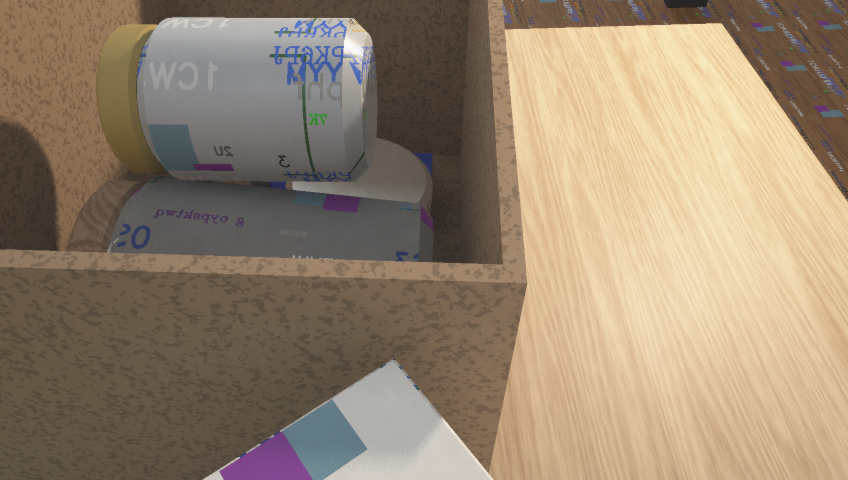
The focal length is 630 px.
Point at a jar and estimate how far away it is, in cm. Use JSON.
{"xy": [241, 99], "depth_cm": 22.5}
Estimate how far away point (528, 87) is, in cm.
56.9
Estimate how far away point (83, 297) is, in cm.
15.5
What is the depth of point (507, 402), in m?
0.364
